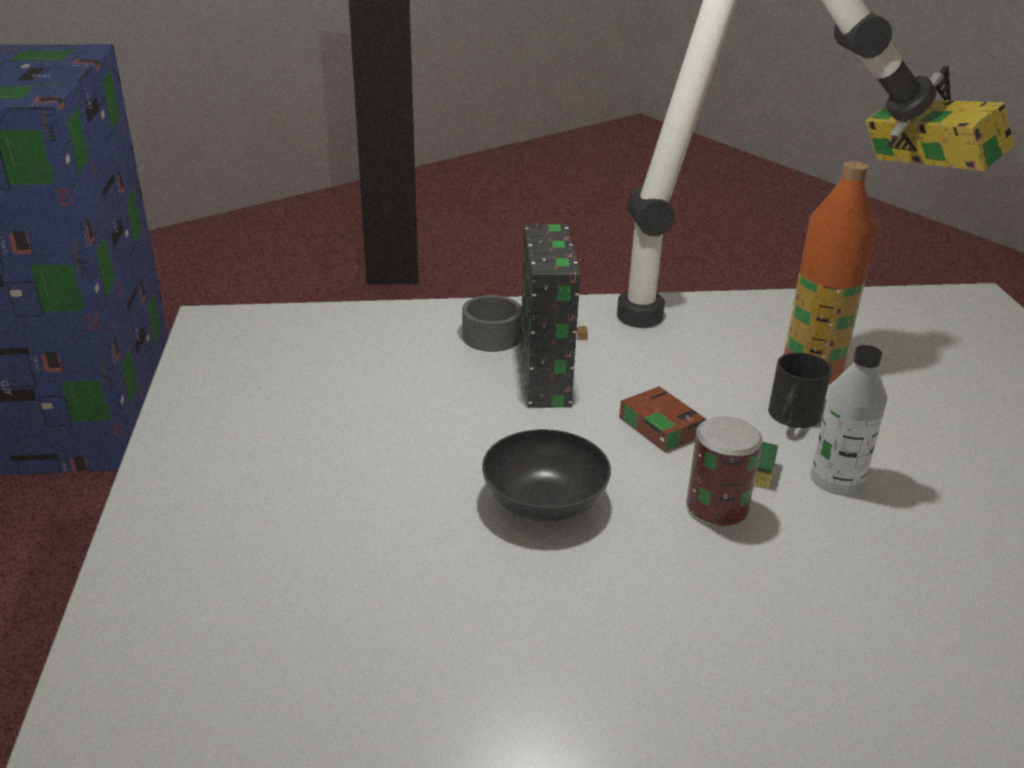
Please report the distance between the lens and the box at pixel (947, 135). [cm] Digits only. 143
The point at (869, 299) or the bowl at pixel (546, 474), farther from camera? point at (869, 299)
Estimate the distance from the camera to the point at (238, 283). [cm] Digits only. 311
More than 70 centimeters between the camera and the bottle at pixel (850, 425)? yes
